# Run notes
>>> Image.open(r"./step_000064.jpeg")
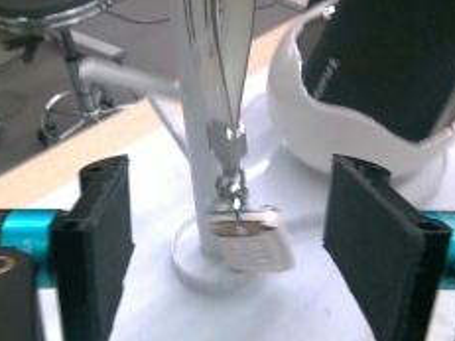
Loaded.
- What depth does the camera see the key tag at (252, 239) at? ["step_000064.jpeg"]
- ~8.7 in
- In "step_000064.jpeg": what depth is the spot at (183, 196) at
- ~12.6 in
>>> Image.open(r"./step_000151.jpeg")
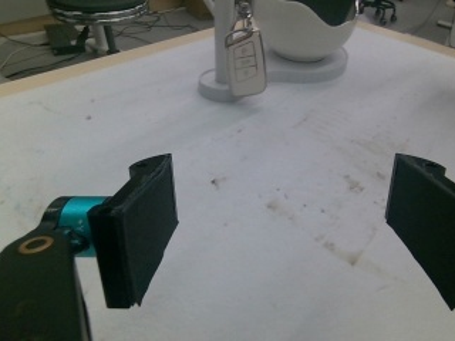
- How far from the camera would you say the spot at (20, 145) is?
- ~11.1 in
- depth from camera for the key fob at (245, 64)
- ~12.3 in
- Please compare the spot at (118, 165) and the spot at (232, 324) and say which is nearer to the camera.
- the spot at (232, 324)
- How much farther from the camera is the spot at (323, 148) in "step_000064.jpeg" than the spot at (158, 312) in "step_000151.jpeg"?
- 3.9 in
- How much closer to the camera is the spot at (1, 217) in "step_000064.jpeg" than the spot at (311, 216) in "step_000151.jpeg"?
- 5.8 in
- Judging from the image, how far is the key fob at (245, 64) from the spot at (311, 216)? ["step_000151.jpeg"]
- ~6.8 in
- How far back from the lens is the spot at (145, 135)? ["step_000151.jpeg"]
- ~11.7 in
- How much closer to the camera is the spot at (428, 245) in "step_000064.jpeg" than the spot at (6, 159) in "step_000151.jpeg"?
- 7.4 in
